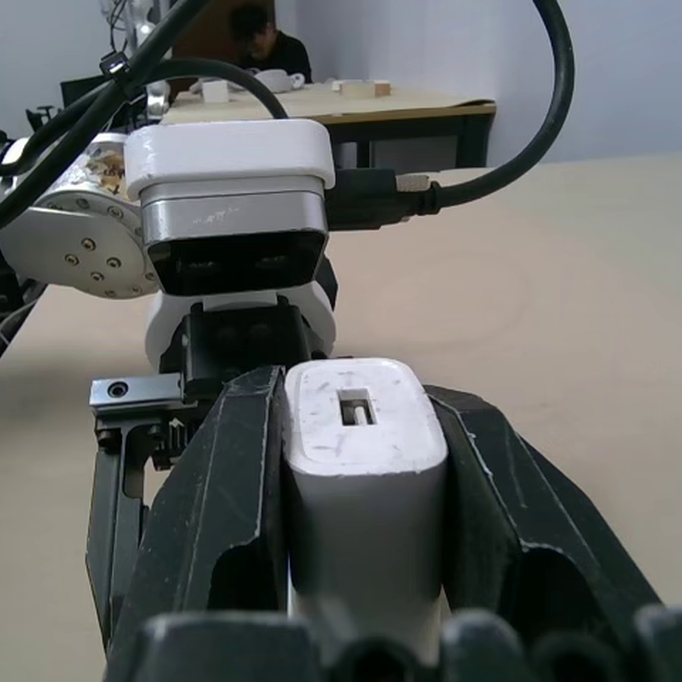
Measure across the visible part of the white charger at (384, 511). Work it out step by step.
True size ≈ 2.0 cm
Edges: (290, 511), (441, 511)
Apparent size = 441 - 290 = 151 px
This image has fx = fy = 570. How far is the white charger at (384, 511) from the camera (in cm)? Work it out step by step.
Depth = focal length × true size / apparent size = 570 × 2.0 / 151 = 7.5 cm
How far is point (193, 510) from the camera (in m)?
0.062
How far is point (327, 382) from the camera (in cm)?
8.9
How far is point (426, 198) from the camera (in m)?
0.154
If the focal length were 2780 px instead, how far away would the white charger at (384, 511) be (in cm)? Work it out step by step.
Depth = focal length × true size / apparent size = 2780 × 2.0 / 151 = 36.8 cm
